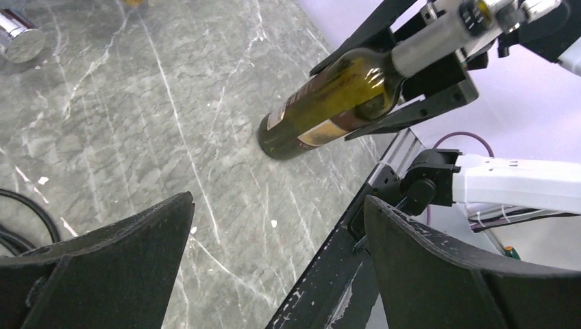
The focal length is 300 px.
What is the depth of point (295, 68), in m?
0.554
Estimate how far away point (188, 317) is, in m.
0.286
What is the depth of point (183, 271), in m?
0.300
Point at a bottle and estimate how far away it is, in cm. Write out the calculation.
Pixel: (349, 94)
Endpoints: (353, 49), (395, 105)
Size in pixels = √((395 − 353)² + (105 − 49)²) = 70 px
Actual size ≈ 6.6 cm
Depth = focal length × actual size / size in pixels = 300 × 6.6 / 70 = 28.3 cm
